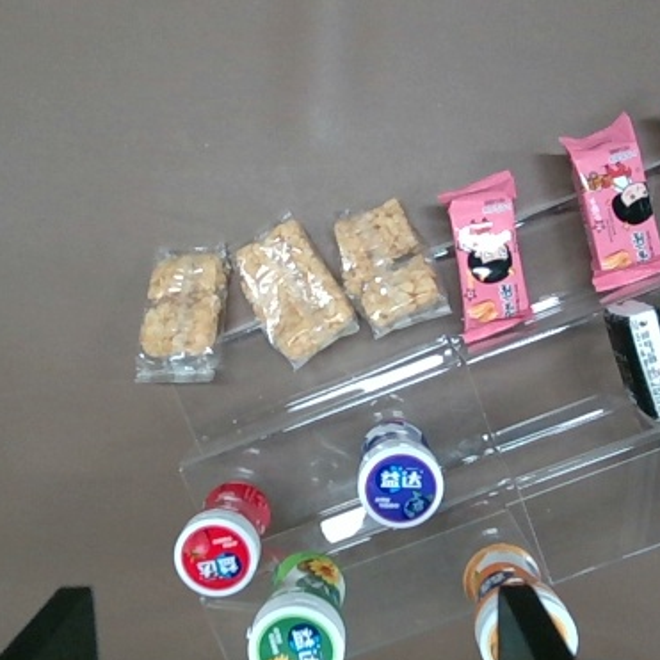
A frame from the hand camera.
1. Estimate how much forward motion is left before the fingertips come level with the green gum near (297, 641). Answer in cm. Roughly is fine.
21 centimeters or so.
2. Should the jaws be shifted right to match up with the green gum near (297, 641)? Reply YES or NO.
NO.
